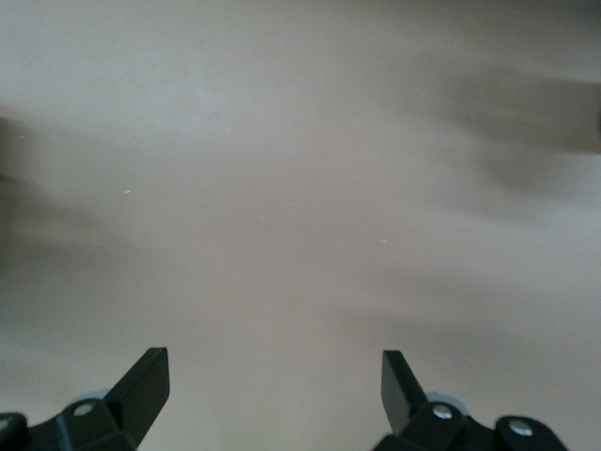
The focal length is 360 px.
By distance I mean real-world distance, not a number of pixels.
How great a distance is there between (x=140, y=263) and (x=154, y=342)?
13.9 cm

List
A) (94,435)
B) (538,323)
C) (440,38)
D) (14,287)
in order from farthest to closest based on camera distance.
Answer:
1. (14,287)
2. (538,323)
3. (440,38)
4. (94,435)

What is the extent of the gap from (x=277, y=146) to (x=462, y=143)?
0.272 metres

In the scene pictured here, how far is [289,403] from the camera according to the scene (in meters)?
0.617

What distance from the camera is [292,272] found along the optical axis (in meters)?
0.578

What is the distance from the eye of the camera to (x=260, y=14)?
0.518m

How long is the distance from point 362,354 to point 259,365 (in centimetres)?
17.2

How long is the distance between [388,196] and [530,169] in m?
0.209

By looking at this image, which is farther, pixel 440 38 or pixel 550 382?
pixel 550 382

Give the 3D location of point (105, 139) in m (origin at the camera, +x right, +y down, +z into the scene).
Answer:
(-0.308, -0.137, 0.564)

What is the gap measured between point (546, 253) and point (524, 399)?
0.246m

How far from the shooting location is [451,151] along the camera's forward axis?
1.744ft

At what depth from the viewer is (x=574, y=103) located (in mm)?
509

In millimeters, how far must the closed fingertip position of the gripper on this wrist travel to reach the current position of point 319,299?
424

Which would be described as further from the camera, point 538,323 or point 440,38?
point 538,323

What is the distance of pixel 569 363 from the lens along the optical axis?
0.571 m

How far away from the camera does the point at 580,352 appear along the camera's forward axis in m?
0.567

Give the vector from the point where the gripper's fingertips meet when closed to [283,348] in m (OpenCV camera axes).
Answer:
(-0.022, 0.141, 0.437)

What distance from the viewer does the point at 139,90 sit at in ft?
1.797

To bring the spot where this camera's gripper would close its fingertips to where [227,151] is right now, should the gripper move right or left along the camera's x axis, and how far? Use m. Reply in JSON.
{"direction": "left", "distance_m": 0.104}

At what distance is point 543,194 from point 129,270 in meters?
0.656

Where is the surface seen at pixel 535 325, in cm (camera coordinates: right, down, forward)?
(36.6, 15.5, 56.5)

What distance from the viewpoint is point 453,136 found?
1.731 ft

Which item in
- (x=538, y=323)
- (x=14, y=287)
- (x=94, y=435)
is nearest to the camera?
(x=94, y=435)

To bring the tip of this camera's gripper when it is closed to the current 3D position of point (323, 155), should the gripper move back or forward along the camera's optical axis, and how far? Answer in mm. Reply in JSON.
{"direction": "forward", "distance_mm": 381}

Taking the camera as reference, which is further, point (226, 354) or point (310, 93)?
point (226, 354)

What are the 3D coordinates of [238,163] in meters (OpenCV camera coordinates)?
(-0.099, -0.096, 0.556)
